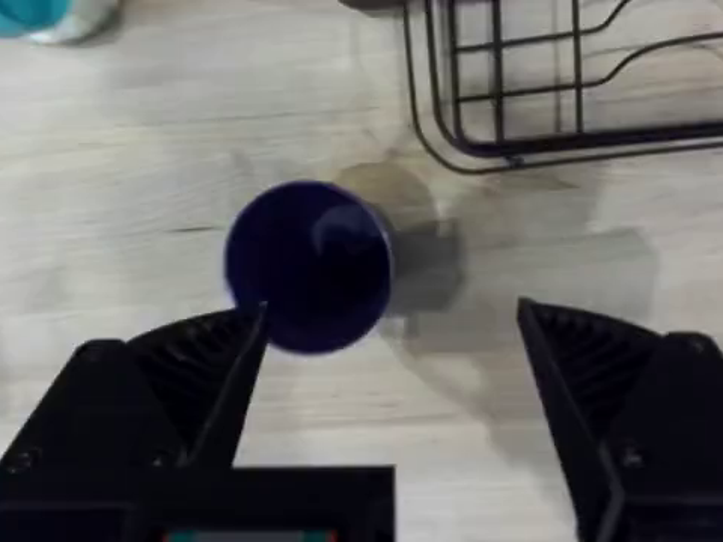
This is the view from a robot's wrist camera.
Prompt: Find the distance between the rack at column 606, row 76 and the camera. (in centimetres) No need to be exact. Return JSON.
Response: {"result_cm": 30}

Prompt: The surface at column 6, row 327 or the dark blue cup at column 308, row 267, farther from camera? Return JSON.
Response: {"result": "surface at column 6, row 327"}

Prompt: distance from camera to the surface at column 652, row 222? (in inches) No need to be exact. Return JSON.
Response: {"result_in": 12}

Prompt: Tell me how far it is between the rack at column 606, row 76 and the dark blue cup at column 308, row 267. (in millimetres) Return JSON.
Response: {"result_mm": 203}

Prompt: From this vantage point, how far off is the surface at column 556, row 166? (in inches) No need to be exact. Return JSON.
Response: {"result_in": 12}

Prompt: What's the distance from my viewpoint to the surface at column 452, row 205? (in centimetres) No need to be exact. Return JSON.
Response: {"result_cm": 33}

